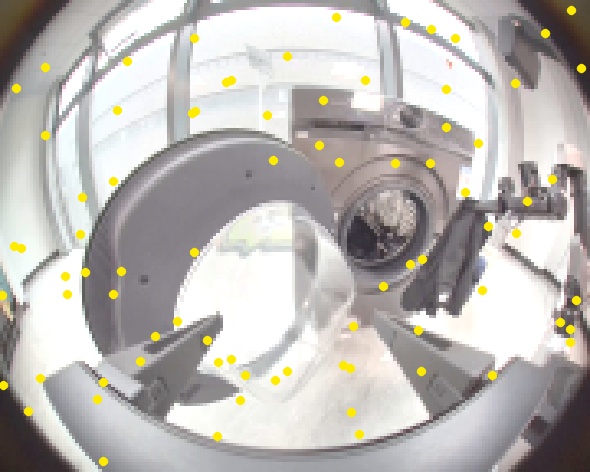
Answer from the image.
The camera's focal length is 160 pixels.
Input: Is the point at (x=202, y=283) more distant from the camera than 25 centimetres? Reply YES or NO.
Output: NO
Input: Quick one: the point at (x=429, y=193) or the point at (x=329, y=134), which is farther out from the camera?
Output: point at (x=429, y=193)
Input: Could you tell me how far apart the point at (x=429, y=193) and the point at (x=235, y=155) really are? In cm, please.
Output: 51.2
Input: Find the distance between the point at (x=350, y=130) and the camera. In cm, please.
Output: 30.7
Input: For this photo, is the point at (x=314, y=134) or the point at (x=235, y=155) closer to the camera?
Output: point at (x=235, y=155)
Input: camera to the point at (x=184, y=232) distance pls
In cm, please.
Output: 11.0
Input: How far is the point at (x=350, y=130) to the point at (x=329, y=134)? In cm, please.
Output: 4.9
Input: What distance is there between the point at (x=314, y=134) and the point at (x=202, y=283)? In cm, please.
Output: 34.9
